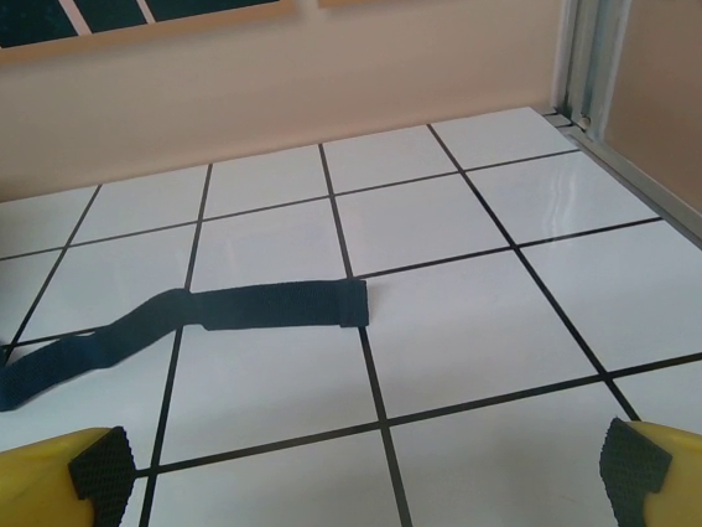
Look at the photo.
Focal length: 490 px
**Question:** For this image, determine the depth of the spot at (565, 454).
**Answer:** Around 18.8 centimetres.

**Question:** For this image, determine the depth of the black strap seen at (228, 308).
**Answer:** Around 26.5 centimetres.

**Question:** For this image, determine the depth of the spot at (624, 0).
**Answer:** Around 40.5 centimetres.

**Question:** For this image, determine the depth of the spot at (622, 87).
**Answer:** Around 42.6 centimetres.

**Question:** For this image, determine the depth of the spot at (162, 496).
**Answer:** Around 19.7 centimetres.

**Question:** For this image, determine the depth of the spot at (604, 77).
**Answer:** Around 44.0 centimetres.

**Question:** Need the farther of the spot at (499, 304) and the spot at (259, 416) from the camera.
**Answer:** The spot at (499, 304).

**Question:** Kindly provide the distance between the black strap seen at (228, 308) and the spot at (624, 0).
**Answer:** Around 40.7 centimetres.

